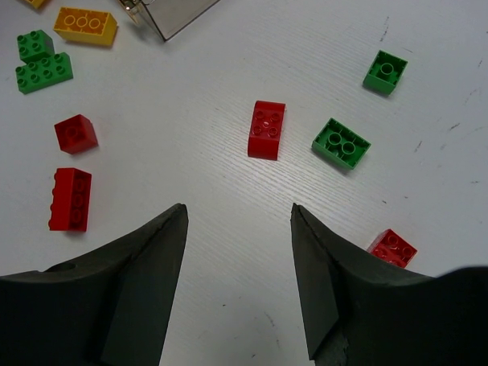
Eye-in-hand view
(1) If the small red lego at (268, 113) were shoved straight toward the yellow brick at (84, 26), which way would it slide in the camera's view, left or right?
Solution: left
(2) Which direction, left or right from the camera's perspective, does the yellow brick at (84, 26) travel if someone pushes it directly toward the small red lego at (268, 113)?
Solution: right
